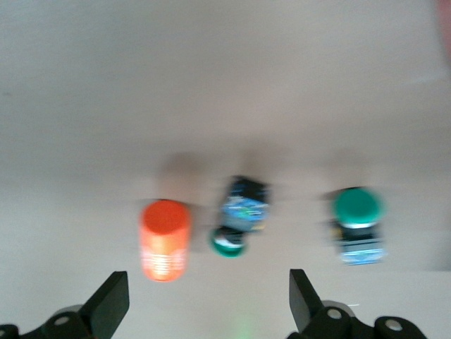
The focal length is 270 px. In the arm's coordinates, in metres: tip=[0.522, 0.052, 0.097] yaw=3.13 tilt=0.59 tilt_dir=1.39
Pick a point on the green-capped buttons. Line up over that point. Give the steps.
Green-capped buttons: at (239, 212)
Spot straight below the gripper: (228, 168)
Offset right in the picture ~ 0.012 m
Offset up in the picture ~ -0.026 m
Picture right, in the arm's axes = (cos(yaw), sin(yaw)) = (cos(3.13), sin(3.13)) = (-1.000, 0.012)
Picture up, in the arm's axes = (-sin(yaw), cos(yaw)) = (-0.012, -1.000)
Move = offset right * picture right + offset up * picture up = 0.012 * (-1.000, 0.012) + (-0.026) * (-0.012, -1.000) = (-0.012, 0.026) m
New position = tip + move = (0.522, 0.052) + (-0.012, 0.026) = (0.510, 0.078) m
Distance to move = sqrt((-0.012)**2 + 0.026**2) = 0.029 m
Lined up to begin with (within 0.02 m)? 0.029 >= 0.02, so no
